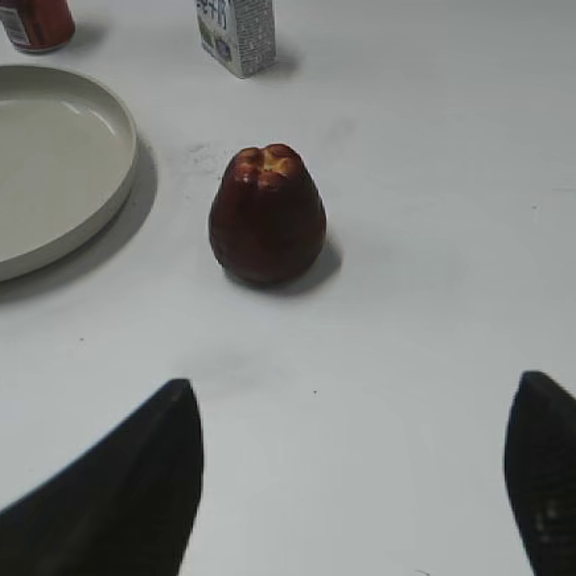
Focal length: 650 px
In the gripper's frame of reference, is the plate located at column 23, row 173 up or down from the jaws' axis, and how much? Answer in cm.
down by 3.8 cm
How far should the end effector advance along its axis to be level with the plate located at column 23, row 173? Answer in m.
0.350 m
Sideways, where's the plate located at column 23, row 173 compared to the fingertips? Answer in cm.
left by 22.4 cm
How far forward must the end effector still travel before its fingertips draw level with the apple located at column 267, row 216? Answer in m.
0.241 m
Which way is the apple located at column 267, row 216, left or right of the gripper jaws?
left
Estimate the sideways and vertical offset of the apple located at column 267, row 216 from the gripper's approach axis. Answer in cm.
left by 4.5 cm; down by 3.5 cm
